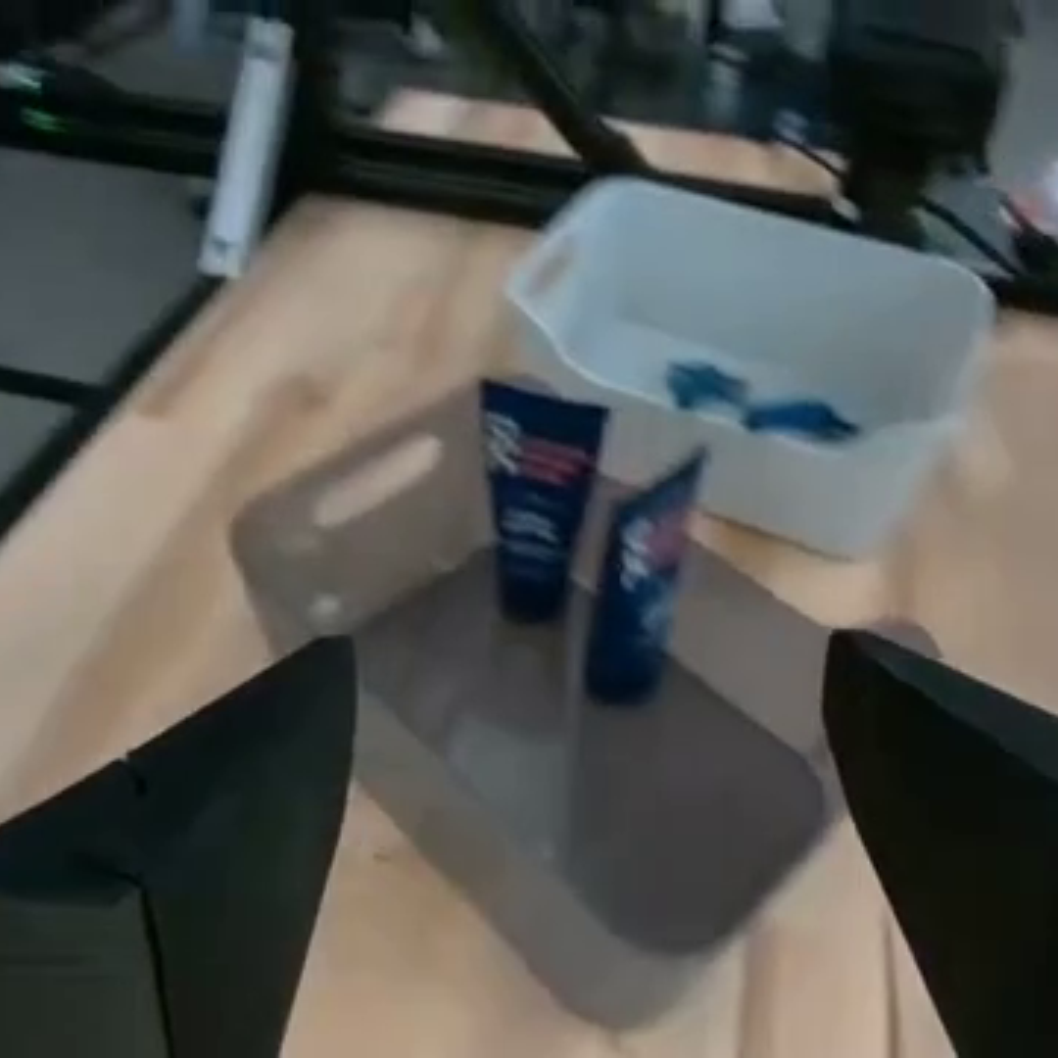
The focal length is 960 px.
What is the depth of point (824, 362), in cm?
48.8
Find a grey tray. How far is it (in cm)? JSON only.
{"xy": [615, 824], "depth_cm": 32.0}
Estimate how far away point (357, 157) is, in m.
0.64
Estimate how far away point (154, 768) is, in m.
0.07
